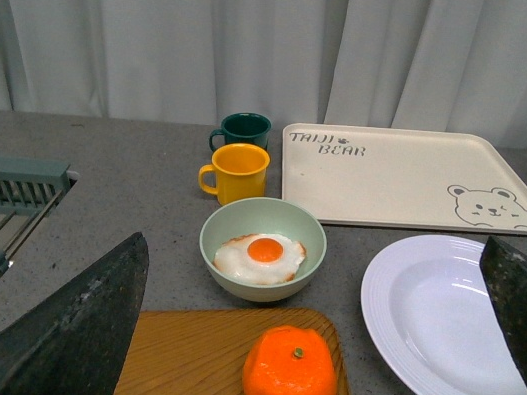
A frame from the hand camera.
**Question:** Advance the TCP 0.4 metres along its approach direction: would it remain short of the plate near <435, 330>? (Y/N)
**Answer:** N

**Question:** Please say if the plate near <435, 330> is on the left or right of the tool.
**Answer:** Right

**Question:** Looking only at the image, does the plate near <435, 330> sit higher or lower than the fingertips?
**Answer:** Lower

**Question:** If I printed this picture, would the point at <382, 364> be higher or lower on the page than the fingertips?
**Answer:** Lower

